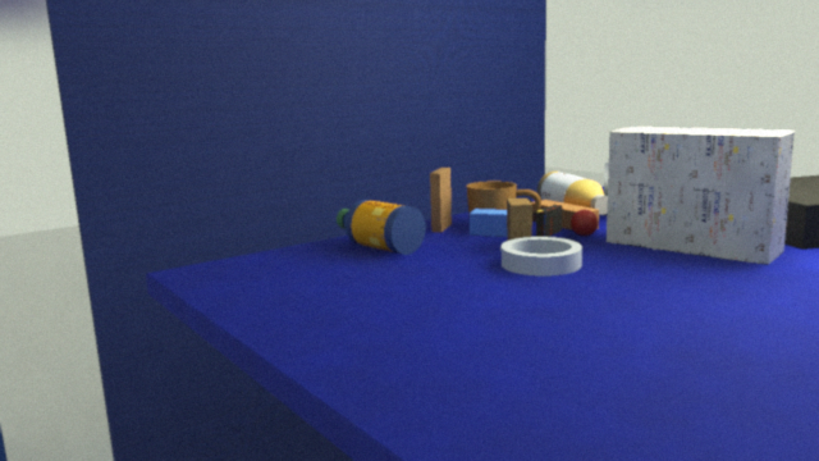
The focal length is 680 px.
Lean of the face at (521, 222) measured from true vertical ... 0 deg
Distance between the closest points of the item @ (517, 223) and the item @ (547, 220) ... 3.1 centimetres
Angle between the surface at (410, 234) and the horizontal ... 90 deg
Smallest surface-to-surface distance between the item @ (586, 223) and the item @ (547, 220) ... 2.2 centimetres
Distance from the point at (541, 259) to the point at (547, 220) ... 19.4 centimetres
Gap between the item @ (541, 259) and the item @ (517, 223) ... 1.8 centimetres
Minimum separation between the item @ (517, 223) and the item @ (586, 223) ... 7.4 centimetres
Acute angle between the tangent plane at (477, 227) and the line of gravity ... 0 deg
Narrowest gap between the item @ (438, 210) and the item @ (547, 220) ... 14.8 centimetres
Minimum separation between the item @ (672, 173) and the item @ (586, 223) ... 2.3 centimetres
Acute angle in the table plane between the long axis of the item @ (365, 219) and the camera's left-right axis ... 45 deg
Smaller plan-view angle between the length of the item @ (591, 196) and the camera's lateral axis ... 74 deg
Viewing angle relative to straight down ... 77 deg
